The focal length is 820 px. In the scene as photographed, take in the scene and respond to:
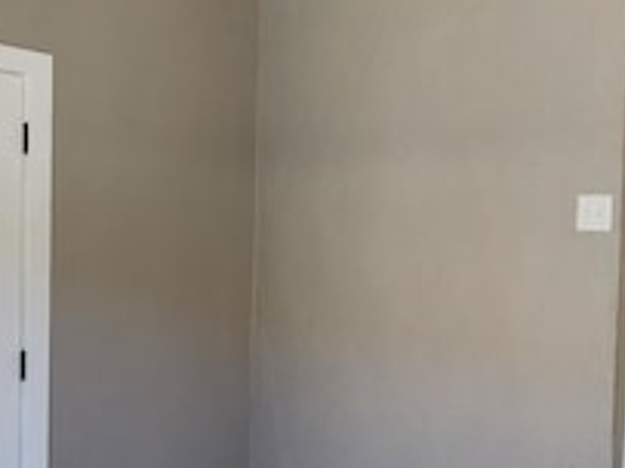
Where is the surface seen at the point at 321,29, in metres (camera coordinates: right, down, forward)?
(0.07, -0.82, 3.41)

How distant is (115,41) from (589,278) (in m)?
1.92

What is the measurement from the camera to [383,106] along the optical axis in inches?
126

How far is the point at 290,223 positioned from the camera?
3538 mm

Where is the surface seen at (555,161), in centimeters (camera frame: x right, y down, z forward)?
(82, -24, 267)

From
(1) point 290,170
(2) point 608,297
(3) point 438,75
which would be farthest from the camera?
(1) point 290,170

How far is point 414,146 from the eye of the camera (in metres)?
3.08

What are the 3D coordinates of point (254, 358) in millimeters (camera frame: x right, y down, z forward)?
(-227, 551, 3677)

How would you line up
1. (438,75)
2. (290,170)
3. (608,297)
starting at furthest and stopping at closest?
(290,170) > (438,75) > (608,297)

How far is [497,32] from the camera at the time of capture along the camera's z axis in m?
2.83

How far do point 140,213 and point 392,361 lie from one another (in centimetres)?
111

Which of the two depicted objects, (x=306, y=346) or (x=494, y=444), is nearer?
(x=494, y=444)

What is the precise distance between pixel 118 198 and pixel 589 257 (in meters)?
1.74

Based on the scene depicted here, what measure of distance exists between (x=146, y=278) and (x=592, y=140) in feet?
5.79

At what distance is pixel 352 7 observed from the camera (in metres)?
3.29

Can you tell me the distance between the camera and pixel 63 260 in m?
3.09

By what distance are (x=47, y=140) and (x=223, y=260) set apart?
0.86 meters

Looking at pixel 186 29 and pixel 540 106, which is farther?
pixel 186 29

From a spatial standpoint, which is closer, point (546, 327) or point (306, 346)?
point (546, 327)

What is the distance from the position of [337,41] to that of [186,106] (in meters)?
0.65

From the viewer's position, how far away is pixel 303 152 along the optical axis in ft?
11.4

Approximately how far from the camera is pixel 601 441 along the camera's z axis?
8.27ft

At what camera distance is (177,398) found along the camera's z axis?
11.3 feet
